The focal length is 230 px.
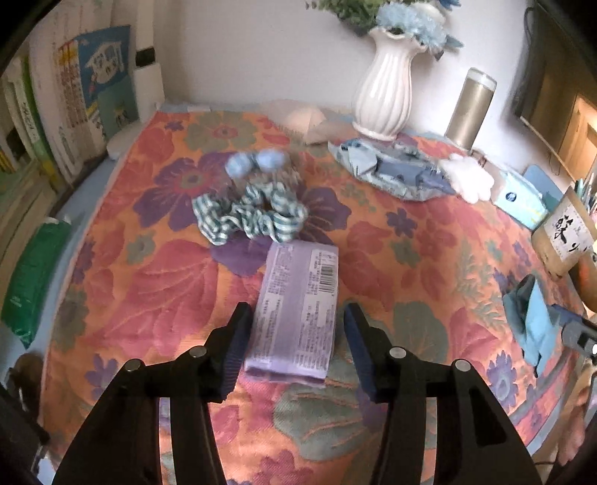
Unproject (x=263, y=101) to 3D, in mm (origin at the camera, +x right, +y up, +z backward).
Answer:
(-57, 264, -346)

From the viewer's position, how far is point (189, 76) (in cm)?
28.1

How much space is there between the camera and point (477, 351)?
118 mm

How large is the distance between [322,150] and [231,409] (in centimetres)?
25.9

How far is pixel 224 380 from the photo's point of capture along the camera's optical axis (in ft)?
0.22

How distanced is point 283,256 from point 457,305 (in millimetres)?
139

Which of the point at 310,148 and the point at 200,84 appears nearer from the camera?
the point at 310,148

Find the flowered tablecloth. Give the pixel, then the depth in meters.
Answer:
(428, 261), 0.165 meters

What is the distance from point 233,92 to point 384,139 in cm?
26.8

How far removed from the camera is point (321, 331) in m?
0.10

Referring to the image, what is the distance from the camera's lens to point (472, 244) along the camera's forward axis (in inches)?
7.33

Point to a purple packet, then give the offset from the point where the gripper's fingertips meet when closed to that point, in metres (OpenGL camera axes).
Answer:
[298, 309], offset (0.002, 0.005, 0.020)

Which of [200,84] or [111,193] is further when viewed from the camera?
[200,84]

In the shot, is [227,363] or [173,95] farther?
[173,95]

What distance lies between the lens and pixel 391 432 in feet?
0.13

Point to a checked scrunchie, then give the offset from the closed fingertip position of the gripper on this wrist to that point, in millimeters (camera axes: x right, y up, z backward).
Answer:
(250, 216), offset (-27, 55, -6)

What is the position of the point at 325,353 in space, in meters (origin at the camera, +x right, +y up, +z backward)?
(0.014, -0.048, -0.099)

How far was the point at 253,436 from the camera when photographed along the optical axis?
8.4 cm

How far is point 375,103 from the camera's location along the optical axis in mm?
251

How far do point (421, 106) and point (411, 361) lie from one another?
500mm
